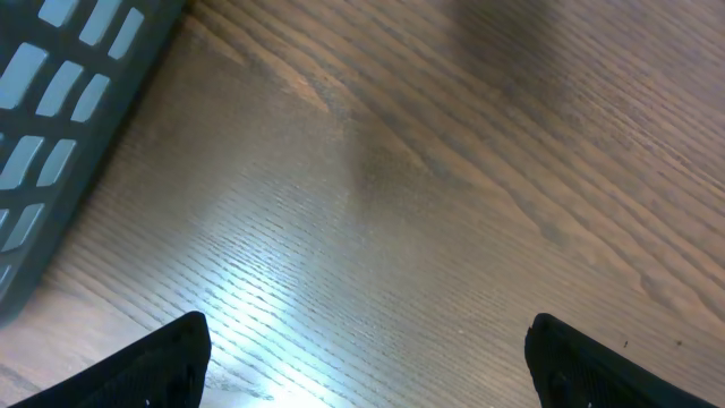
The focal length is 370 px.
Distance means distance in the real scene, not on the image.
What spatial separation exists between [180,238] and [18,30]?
140 millimetres

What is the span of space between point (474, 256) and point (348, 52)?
0.157 metres

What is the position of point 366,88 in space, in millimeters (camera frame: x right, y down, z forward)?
(0, -75, 238)

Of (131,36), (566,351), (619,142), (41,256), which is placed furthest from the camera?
(619,142)

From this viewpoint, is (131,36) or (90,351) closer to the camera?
(131,36)

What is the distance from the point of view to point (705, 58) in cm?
24.7

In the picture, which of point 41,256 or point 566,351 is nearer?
point 566,351

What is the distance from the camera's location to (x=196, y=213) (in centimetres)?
23.7

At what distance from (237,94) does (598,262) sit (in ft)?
0.874

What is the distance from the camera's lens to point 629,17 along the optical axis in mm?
244

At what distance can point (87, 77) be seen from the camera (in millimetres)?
171

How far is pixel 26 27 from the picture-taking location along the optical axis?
0.126 meters

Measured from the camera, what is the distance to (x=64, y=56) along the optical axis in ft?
0.487

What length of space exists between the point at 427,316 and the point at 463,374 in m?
0.048

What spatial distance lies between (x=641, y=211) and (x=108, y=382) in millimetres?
301

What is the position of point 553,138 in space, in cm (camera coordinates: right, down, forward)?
(12.5, -4.4, 24.5)

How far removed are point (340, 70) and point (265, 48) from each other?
50 millimetres

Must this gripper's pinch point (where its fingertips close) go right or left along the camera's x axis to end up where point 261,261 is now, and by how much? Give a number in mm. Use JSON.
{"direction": "left", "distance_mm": 68}

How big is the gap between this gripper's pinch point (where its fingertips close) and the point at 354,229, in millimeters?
148

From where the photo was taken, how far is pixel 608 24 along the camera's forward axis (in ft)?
0.798

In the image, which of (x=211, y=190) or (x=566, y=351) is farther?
(x=211, y=190)

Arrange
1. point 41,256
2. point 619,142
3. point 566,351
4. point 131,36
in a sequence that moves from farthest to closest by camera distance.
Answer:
1. point 619,142
2. point 41,256
3. point 131,36
4. point 566,351

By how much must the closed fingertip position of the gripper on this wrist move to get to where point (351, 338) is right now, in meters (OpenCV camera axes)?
(-0.009, 0.056, 0.151)

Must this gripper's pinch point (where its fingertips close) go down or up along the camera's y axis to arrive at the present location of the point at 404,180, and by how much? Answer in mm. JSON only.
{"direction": "up", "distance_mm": 49}

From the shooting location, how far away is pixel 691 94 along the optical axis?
248 millimetres

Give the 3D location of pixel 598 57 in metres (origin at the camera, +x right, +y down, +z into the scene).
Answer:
(0.156, -0.099, 0.244)

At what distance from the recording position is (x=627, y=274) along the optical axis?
0.252 meters
